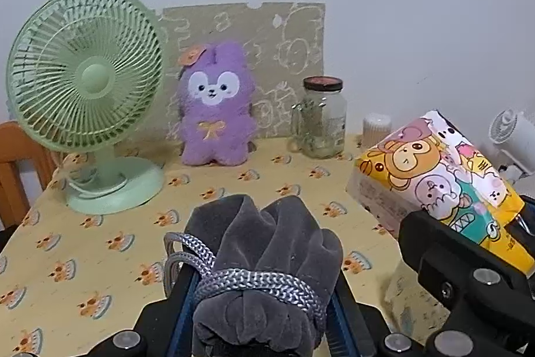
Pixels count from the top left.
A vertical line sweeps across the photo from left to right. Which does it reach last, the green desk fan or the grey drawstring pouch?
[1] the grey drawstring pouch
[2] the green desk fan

1

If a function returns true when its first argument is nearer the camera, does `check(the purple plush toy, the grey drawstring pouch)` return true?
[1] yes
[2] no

2

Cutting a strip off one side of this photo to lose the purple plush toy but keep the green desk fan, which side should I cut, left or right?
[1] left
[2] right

2

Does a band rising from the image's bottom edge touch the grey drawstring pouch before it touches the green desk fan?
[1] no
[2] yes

2

